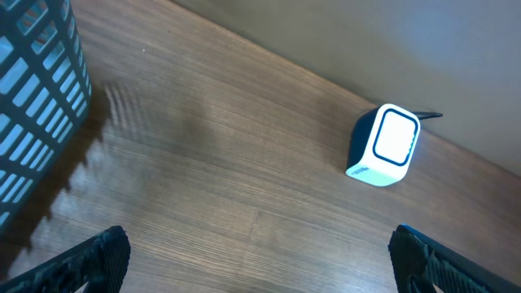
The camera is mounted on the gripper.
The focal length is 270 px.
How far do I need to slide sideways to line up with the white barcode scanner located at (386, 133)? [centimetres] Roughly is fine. The lateral move that lines the hand up with the white barcode scanner located at (386, 133) is 20 centimetres right.
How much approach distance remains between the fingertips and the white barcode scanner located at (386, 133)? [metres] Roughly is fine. The white barcode scanner located at (386, 133) lies ahead of the gripper tips, along the gripper axis, by 0.32 metres.
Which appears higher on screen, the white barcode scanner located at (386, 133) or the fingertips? The white barcode scanner located at (386, 133) is higher in the shot.
